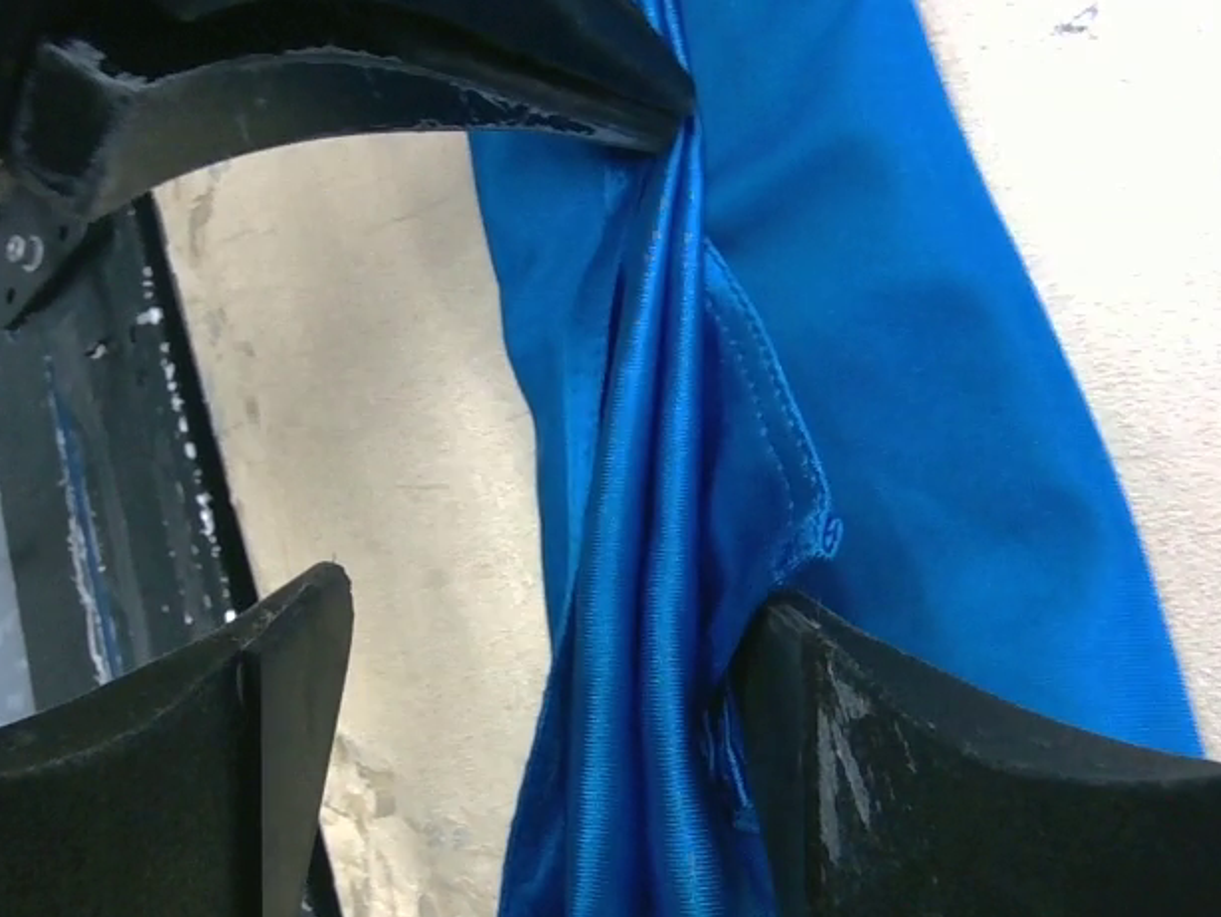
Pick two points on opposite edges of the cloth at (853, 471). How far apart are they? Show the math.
Actual size ≈ 10.2 cm
Opposite edges: (539, 482), (1109, 463)
Size in the image = √((1109 - 539)² + (482 - 463)²) = 570 px
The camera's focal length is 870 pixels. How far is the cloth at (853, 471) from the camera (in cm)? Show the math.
Depth = focal length × actual size / size in the image = 870 × 10.2 / 570 = 15.6 cm
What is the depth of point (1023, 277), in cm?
14.1
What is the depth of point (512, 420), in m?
0.20
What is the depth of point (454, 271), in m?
0.22
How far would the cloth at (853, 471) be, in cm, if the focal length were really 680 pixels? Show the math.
Depth = focal length × actual size / size in the image = 680 × 10.2 / 570 = 12.2 cm
